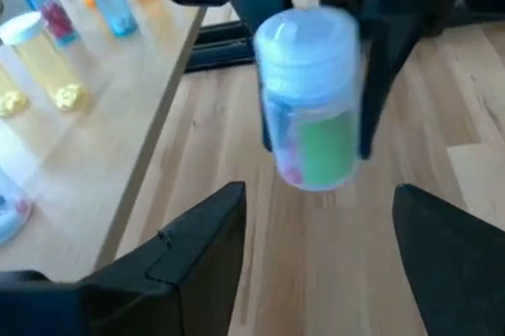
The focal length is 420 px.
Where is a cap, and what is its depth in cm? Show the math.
Pixel: (24, 26)
Edges: (1, 38), (41, 18)
Apparent span = √((41 − 1)² + (38 − 18)²) = 45 px
Actual span ≈ 2.6 cm
Distance from the camera = focal length × actual span / apparent span = 420 × 2.6 / 45 = 24.3 cm
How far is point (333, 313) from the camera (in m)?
0.289
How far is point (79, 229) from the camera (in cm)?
19.8
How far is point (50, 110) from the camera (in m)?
0.283
